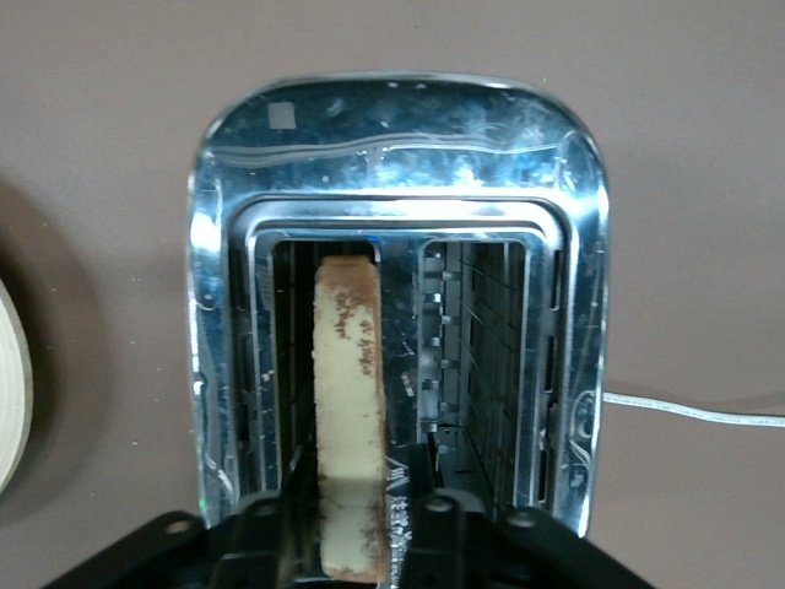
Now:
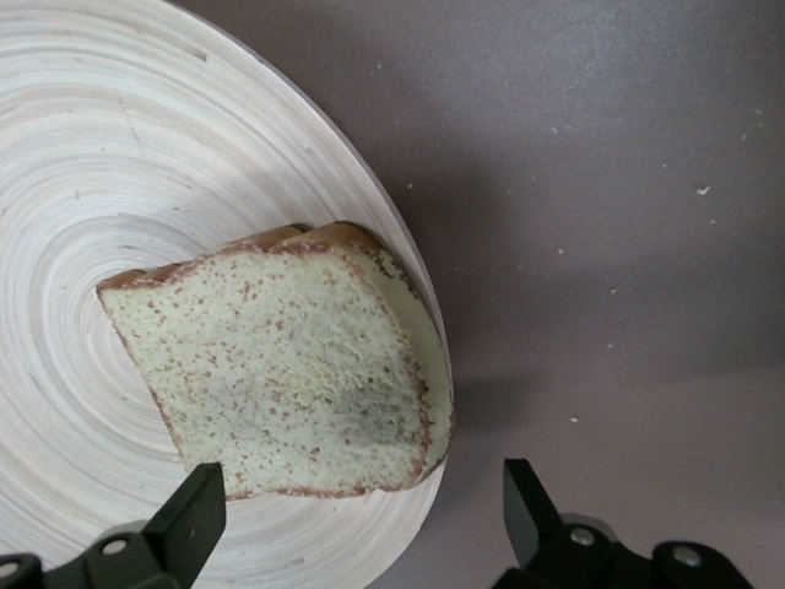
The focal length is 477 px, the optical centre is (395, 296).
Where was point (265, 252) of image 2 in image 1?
out of view
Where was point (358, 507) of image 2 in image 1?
out of view
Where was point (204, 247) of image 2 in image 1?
out of view
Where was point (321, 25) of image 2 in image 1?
[14, 194]
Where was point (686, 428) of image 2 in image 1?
[195, 457]
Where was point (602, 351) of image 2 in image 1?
[151, 403]
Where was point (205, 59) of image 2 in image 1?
out of view
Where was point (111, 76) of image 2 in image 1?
out of view
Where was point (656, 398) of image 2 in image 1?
[179, 436]
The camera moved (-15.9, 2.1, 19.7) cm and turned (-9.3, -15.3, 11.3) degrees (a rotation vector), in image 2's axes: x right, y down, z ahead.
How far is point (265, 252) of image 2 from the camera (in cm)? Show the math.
Match in image 1: out of view, so can't triangulate
Depth by eye ≈ 16.7 cm
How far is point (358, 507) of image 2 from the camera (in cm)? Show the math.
Match in image 1: out of view, so can't triangulate
Depth by eye ≈ 21.7 cm
